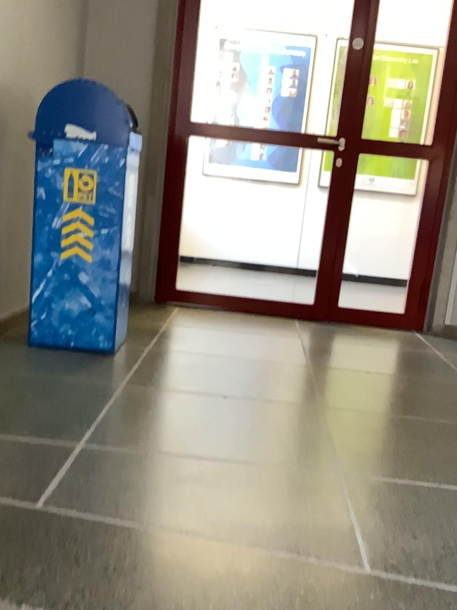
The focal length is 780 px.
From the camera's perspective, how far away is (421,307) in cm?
472

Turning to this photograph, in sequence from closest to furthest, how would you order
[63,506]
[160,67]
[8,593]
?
[8,593] → [63,506] → [160,67]

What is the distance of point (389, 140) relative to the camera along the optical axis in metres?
4.78

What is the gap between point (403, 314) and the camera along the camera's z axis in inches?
187

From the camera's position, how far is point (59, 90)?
3.27 m

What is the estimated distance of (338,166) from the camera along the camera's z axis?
457 centimetres

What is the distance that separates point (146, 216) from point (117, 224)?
1.44 metres

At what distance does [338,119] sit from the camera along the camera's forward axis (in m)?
4.60

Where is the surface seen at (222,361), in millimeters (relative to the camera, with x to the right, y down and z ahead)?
(-26, 242, 3285)

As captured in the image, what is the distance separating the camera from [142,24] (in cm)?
459

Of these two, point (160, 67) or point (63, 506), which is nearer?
point (63, 506)

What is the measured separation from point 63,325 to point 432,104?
269 cm

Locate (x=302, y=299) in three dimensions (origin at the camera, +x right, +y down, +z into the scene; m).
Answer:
(0.47, -0.03, 4.90)

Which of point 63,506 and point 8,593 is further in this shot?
point 63,506

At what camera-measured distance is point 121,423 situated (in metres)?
2.34

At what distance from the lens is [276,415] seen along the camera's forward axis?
2573mm

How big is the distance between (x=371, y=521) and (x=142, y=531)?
553mm

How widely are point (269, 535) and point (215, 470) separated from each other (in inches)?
15.0

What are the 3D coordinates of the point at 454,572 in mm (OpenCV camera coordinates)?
(474, 560, 1593)

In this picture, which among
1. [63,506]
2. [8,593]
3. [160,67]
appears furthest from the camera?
[160,67]

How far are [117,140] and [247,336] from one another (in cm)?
126

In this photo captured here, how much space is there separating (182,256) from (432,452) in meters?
2.73
